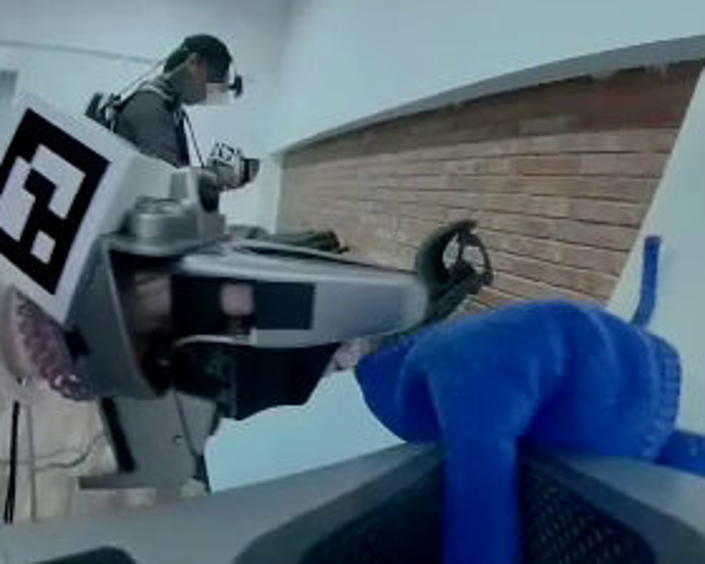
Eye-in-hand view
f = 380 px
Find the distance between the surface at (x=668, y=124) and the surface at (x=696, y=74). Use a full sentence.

The Euclidean distance from the surface at (x=668, y=124) to the surface at (x=696, y=74) measures 130 mm.

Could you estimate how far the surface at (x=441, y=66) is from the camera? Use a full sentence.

The scene depth at the surface at (x=441, y=66) is 1158 mm.

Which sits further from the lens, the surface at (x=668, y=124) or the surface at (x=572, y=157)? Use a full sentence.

Ranking the surface at (x=572, y=157) and the surface at (x=668, y=124) by depth, the farther comes out as the surface at (x=572, y=157).

